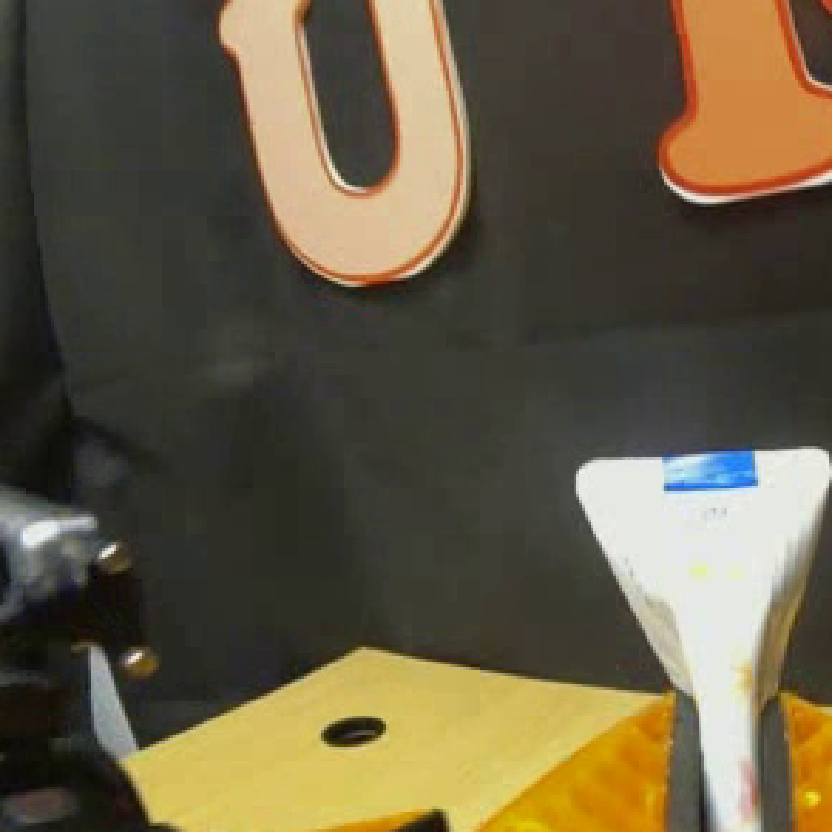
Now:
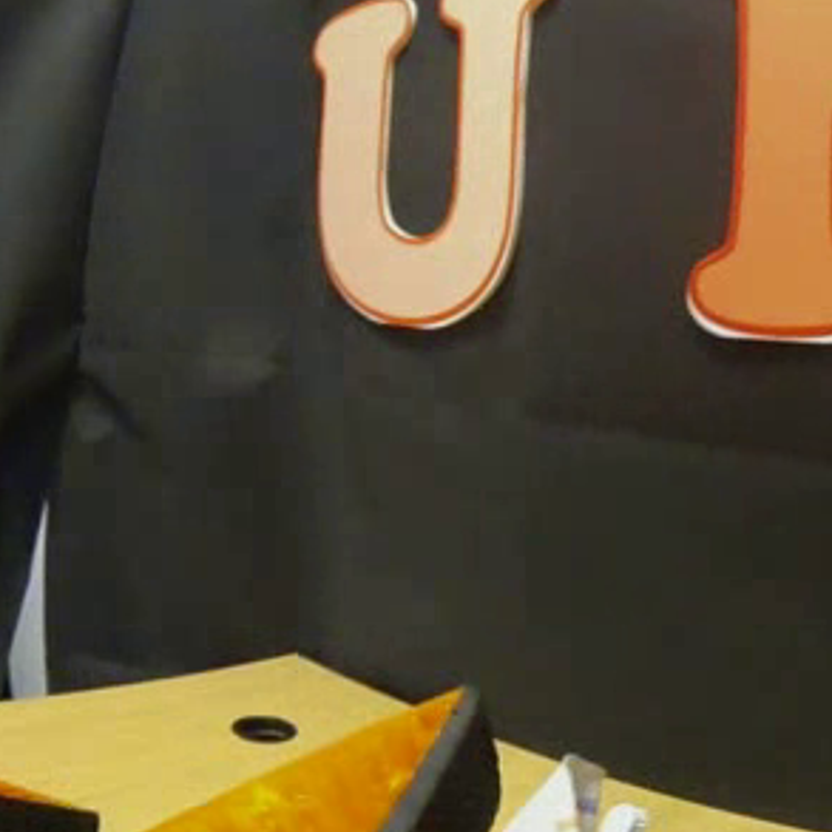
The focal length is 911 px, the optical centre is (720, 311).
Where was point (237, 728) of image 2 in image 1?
[327, 736]
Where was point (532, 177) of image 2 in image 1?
[471, 95]
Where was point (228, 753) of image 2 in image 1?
[333, 765]
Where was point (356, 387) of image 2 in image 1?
[348, 356]
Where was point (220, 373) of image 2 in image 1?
[210, 381]
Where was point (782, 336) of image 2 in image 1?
[769, 189]
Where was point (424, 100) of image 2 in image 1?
[342, 51]
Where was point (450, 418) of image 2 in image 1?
[450, 362]
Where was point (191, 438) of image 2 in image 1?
[199, 452]
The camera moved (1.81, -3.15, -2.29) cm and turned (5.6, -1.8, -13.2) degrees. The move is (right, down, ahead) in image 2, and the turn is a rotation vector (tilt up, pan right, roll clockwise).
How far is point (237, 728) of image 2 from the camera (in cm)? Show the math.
In image 1: (327, 736)
Lens distortion: too large to triangulate
Depth by eye ≈ 59.6 cm
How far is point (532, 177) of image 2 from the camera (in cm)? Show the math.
In image 1: (471, 95)
Lens distortion: too large to triangulate
Depth by eye ≈ 59.7 cm
